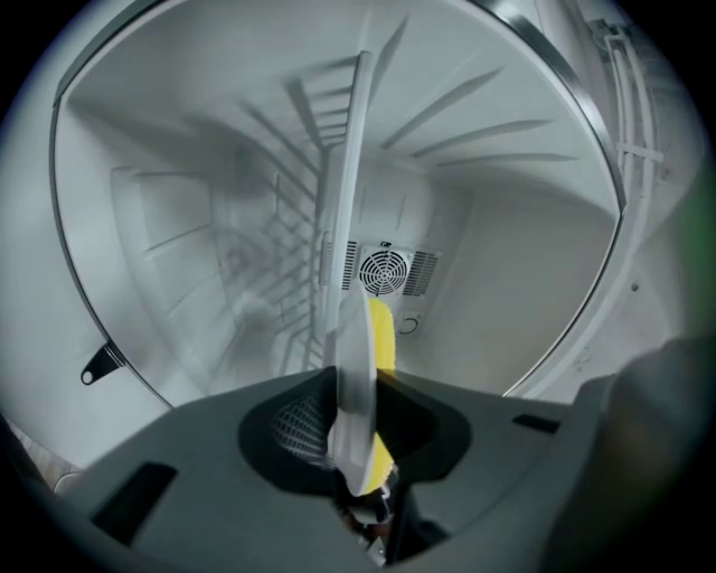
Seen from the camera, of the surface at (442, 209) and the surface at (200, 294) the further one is the surface at (442, 209).
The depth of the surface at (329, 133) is 13.8 cm.
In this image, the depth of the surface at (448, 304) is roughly 29.6 cm.
